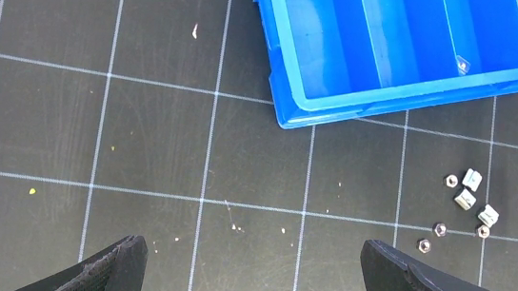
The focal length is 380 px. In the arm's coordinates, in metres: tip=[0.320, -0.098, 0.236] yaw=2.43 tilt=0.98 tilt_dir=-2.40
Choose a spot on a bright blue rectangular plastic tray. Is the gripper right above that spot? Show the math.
Bright blue rectangular plastic tray: at (366, 43)
Going straight down, the gripper lands at: (216, 240)
Error right in the picture ~ 0.132 m
Error up in the picture ~ 0.184 m
Picture right, in the arm's axes = (cos(yaw), sin(yaw)) = (cos(2.43), sin(2.43)) = (-0.757, 0.653)
Picture up, in the arm's axes = (-sin(yaw), cos(yaw)) = (-0.653, -0.757)
Move = error right * picture right + error up * picture up = 0.132 * (-0.757, 0.653) + 0.184 * (-0.653, -0.757) = (-0.220, -0.053) m
Goal = tip + move = (0.320, -0.098) + (-0.220, -0.053) = (0.100, -0.151) m
Distance to move = sqrt((-0.220)**2 + (-0.053)**2) = 0.226 m
Lined up (within 0.02 m)? 0.226 >= 0.02, so no
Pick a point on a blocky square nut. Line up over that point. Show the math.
Blocky square nut: at (473, 178)
Going straight down, the gripper lands at: (216, 240)
Error right in the picture ~ 0.283 m
Error up in the picture ~ 0.068 m
Picture right, in the arm's axes = (cos(yaw), sin(yaw)) = (cos(2.43), sin(2.43)) = (-0.757, 0.653)
Picture up, in the arm's axes = (-sin(yaw), cos(yaw)) = (-0.653, -0.757)
Move = error right * picture right + error up * picture up = 0.283 * (-0.757, 0.653) + 0.068 * (-0.653, -0.757) = (-0.259, 0.133) m
Goal = tip + move = (0.320, -0.098) + (-0.259, 0.133) = (0.061, 0.035) m
Distance to move = sqrt((-0.259)**2 + 0.133**2) = 0.291 m
Already lined up (within 0.02 m)? 0.291 >= 0.02, so no
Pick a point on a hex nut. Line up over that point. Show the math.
Hex nut: at (482, 230)
Going straight down, the gripper lands at: (216, 240)
Error right in the picture ~ 0.298 m
Error up in the picture ~ 0.010 m
Picture right, in the arm's axes = (cos(yaw), sin(yaw)) = (cos(2.43), sin(2.43)) = (-0.757, 0.653)
Picture up, in the arm's axes = (-sin(yaw), cos(yaw)) = (-0.653, -0.757)
Move = error right * picture right + error up * picture up = 0.298 * (-0.757, 0.653) + 0.010 * (-0.653, -0.757) = (-0.232, 0.187) m
Goal = tip + move = (0.320, -0.098) + (-0.232, 0.187) = (0.088, 0.089) m
Distance to move = sqrt((-0.232)**2 + 0.187**2) = 0.298 m
Already lined up (within 0.02 m)? 0.298 >= 0.02, so no
